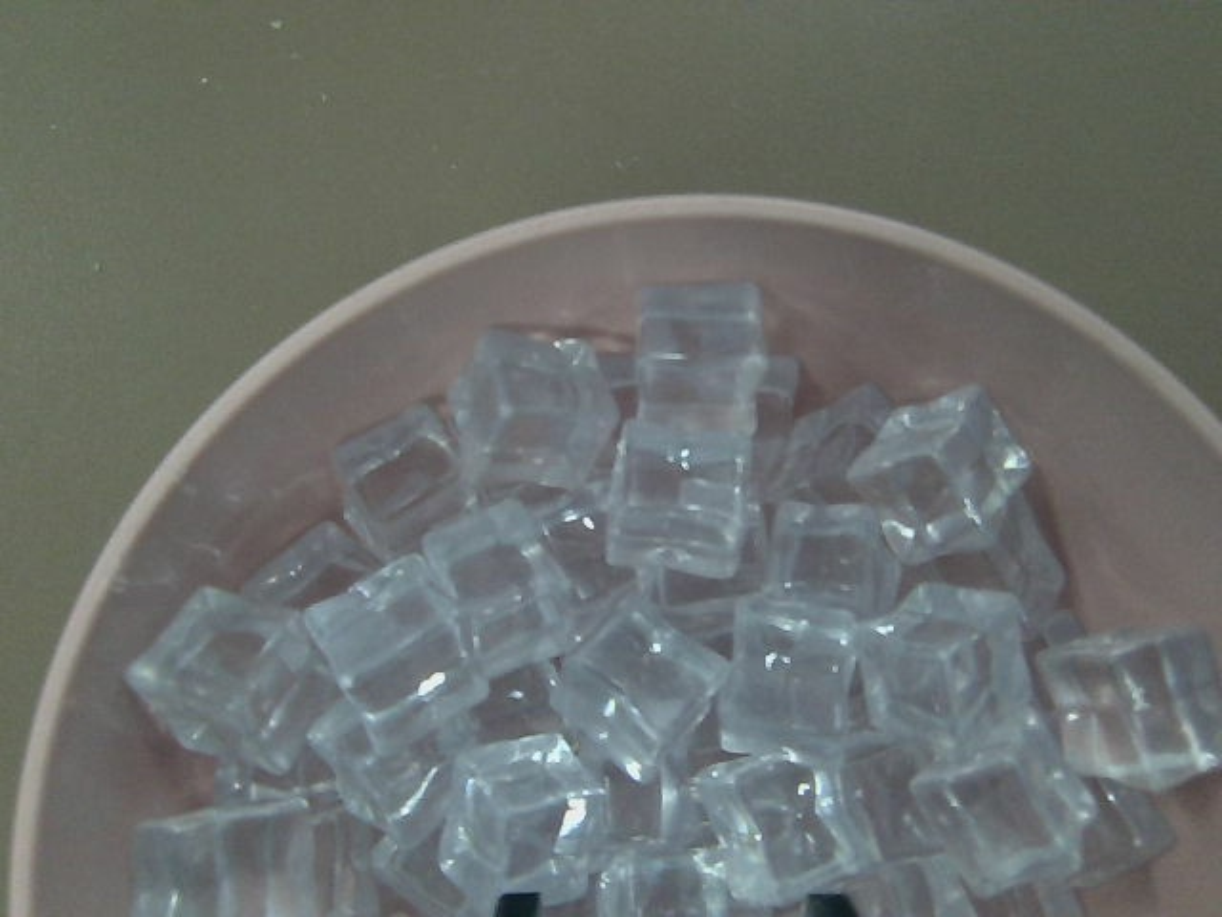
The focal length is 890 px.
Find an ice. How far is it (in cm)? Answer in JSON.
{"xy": [648, 669], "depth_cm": 16.5}
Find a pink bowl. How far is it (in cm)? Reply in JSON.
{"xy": [289, 461], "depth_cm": 15.8}
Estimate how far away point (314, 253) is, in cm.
24.0
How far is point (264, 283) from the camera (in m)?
0.239
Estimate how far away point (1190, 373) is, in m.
0.231
